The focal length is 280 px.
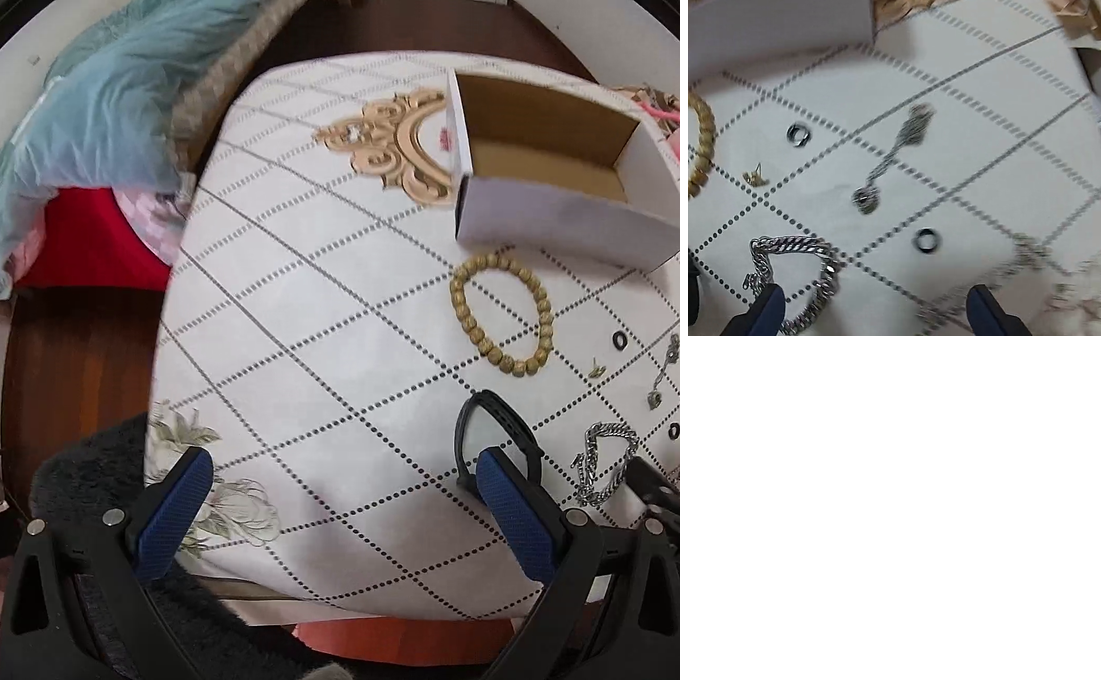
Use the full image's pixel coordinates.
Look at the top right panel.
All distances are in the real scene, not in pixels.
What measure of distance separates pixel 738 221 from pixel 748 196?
0.016 m

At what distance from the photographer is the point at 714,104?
15.9 centimetres

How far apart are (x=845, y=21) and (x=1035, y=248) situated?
170 millimetres

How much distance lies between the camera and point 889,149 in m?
0.152

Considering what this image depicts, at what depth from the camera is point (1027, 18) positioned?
0.182m

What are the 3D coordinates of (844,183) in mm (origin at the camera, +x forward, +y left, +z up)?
(147, 27, -8)

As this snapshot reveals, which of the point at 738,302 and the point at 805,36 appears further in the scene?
the point at 805,36

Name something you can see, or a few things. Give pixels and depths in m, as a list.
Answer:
- box (752, 19): 0.125 m

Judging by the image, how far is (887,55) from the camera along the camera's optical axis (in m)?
0.167

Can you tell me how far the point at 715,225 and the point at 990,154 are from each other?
0.549 feet

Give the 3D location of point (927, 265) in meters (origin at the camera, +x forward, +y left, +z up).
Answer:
(0.137, -0.018, -0.050)

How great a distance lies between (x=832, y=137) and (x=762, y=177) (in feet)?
0.154

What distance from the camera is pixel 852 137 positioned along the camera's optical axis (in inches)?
6.03

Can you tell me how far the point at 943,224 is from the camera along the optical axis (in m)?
0.143

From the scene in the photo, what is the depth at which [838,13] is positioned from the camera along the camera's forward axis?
137 millimetres

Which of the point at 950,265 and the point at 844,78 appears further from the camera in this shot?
the point at 844,78

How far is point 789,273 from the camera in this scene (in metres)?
0.134

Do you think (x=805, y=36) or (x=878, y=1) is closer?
(x=805, y=36)
